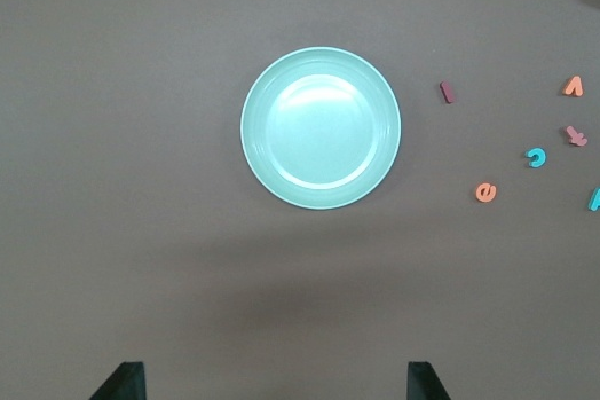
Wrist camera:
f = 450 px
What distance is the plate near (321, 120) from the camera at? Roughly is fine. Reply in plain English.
The camera sees the plate near (321, 120) at a depth of 56 cm.
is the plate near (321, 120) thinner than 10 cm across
Nope.
